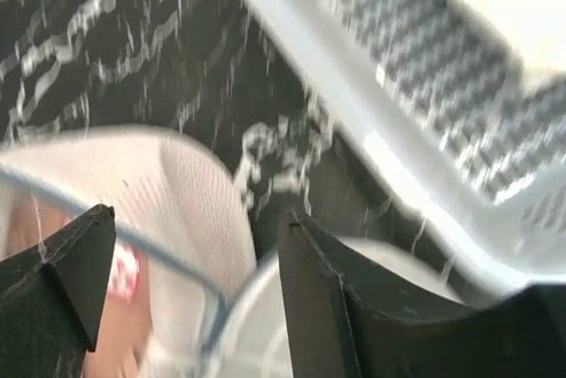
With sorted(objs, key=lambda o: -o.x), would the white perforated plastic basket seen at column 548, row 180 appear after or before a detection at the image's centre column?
before
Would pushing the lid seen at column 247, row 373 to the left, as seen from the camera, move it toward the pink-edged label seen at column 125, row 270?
yes
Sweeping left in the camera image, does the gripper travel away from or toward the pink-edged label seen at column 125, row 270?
toward
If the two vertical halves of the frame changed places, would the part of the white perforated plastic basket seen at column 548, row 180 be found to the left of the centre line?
yes
